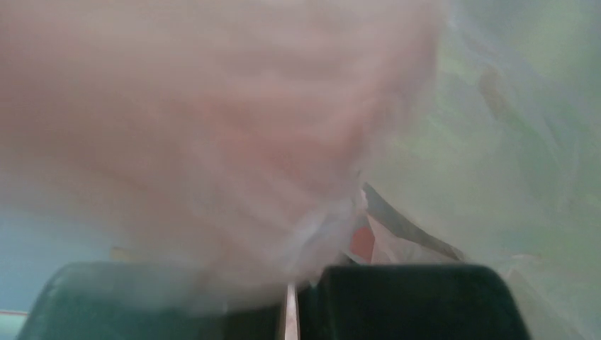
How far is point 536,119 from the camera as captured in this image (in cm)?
16.6

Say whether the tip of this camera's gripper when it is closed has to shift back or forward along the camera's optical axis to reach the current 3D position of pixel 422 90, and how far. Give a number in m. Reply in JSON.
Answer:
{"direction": "forward", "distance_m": 0.029}

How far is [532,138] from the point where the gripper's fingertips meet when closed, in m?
0.138

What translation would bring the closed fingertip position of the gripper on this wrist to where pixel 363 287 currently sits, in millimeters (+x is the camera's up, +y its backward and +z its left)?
(5, 117, -10)

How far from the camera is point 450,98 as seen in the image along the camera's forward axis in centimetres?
17.4

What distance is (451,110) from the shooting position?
0.568 feet

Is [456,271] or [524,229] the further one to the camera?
[524,229]

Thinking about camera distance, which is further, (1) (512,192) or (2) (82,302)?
(1) (512,192)

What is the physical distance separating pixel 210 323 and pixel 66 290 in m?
0.016

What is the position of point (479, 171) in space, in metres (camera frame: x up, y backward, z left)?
(0.001, -0.165, -0.100)

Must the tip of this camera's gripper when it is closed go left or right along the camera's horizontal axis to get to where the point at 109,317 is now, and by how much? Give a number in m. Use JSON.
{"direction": "left", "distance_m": 0.016}

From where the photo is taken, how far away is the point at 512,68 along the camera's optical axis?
0.169 metres

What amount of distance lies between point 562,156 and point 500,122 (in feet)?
0.118

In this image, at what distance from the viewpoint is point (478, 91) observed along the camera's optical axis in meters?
0.171

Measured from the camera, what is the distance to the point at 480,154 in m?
0.167

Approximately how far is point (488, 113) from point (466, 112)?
0.011m

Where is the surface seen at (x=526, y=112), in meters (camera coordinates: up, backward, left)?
(0.033, -0.166, -0.128)

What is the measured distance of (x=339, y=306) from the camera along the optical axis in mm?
33

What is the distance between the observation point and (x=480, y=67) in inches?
6.75

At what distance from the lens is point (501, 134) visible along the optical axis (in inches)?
6.61

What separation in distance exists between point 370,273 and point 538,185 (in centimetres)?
17.8

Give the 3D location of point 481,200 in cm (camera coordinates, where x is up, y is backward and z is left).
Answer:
(-1.5, -16.4, -10.1)

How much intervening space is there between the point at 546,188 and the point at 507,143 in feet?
0.102

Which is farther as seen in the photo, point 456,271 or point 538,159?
point 538,159

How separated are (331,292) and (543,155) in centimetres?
18.5
